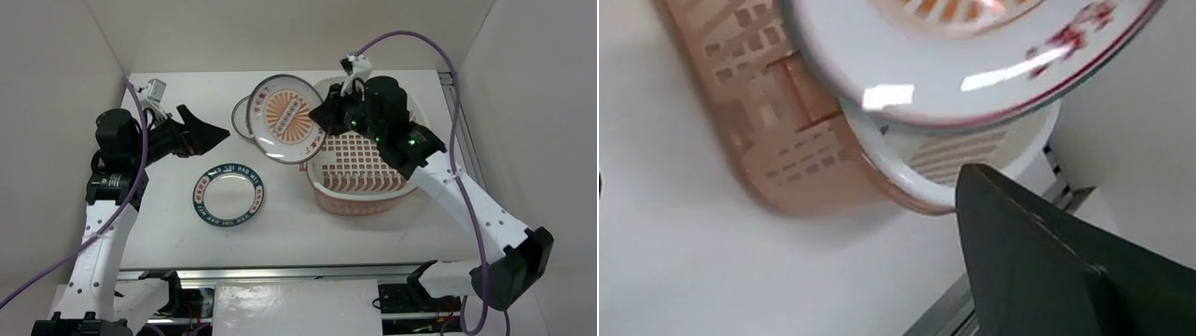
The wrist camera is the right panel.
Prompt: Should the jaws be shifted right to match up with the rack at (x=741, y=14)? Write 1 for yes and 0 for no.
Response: 0

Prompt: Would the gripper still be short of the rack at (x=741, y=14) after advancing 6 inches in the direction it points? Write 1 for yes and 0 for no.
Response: 1

